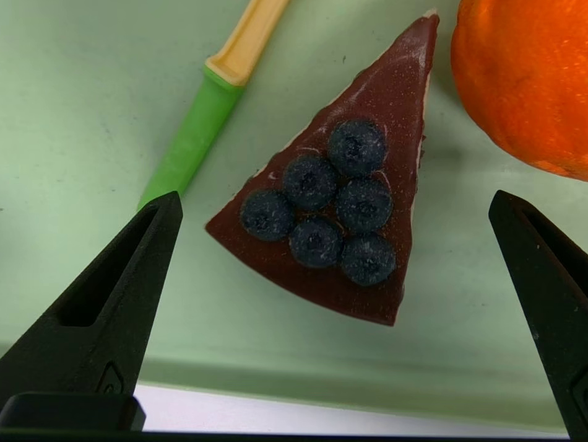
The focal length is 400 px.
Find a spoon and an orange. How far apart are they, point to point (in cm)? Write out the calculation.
Spoon: pixel (198, 126), depth ≈ 15.6 cm
Orange: pixel (575, 82), depth ≈ 7.5 cm
Gap in the image plane ≈ 9.2 cm
Depth gap = 15.6 − 7.5 = 8.1 cm
Distance = √(gap in the image plane² + depth gap²) = √(9.2² + 8.1²) = 12.3 cm
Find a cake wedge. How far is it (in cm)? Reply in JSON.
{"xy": [340, 212], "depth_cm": 11.4}
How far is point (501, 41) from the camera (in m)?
0.083
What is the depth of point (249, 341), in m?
0.192
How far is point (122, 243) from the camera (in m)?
0.093
